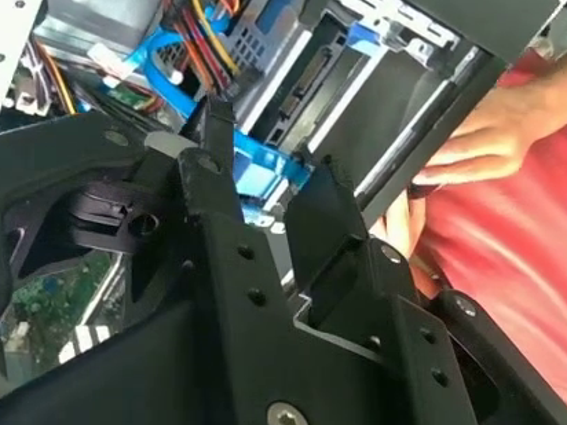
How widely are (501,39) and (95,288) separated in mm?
309

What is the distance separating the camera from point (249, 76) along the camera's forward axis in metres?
0.270

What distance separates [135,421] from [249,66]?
0.230 metres

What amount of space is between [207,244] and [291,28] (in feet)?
0.621

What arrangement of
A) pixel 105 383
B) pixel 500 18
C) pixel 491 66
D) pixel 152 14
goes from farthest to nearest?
pixel 152 14 → pixel 491 66 → pixel 500 18 → pixel 105 383

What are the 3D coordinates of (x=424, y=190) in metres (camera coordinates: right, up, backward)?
(0.143, 0.023, -0.576)

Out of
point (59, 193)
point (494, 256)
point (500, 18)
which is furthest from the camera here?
point (494, 256)

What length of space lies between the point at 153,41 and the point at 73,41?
88 mm

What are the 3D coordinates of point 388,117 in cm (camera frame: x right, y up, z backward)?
(5.8, 5.3, -30.9)

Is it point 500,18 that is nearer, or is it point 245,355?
point 245,355

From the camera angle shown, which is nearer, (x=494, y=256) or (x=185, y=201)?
(x=185, y=201)

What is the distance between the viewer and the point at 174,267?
0.324 ft

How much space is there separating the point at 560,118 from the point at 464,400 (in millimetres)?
589

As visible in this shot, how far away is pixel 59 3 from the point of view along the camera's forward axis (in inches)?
12.77

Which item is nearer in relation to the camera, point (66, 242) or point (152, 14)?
point (66, 242)

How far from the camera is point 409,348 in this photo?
8.9cm

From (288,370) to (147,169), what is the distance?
2.13 inches

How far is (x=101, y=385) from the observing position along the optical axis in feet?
0.211

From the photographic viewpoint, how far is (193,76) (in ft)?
1.009

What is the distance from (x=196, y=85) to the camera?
1.003ft

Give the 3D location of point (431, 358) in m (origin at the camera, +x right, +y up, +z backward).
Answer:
(0.023, -0.023, -0.090)

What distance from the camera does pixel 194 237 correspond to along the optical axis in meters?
0.092

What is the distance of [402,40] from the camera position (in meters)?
0.264
